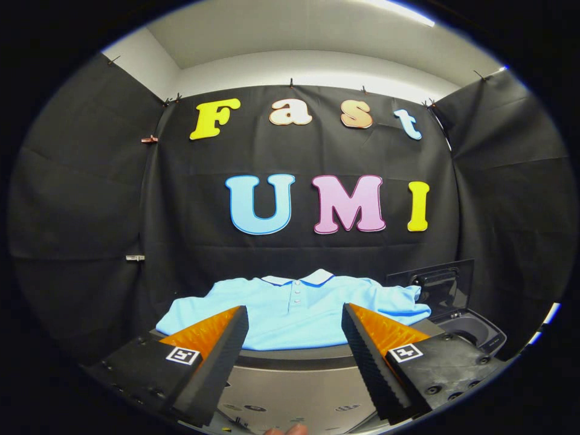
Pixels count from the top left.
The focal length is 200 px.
> Depth reading at the light blue polo shirt seen at (297,310)?
around 266 mm
> Tell me the distance between the camera and the counter seen at (291,356).
around 153 mm
> Farther one, the surface at (332,313) or the surface at (269,256)?
the surface at (269,256)
> what is distance of the surface at (275,304) to the camera
around 299 mm
